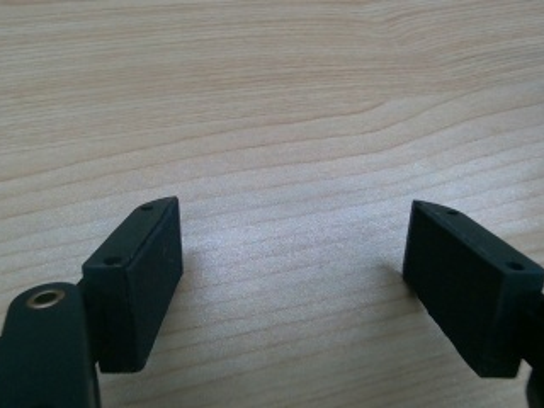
camera-to-pixel column 330, row 84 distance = 148 millimeters
pixel column 242, row 201 camera depth = 120 millimeters
nearer of pixel column 271, row 274 and pixel column 73, row 390 = Pixel column 73, row 390
pixel column 259, row 80 z-depth = 147 millimeters
which farther pixel column 412, row 186 or pixel column 368, row 62 = Pixel column 368, row 62
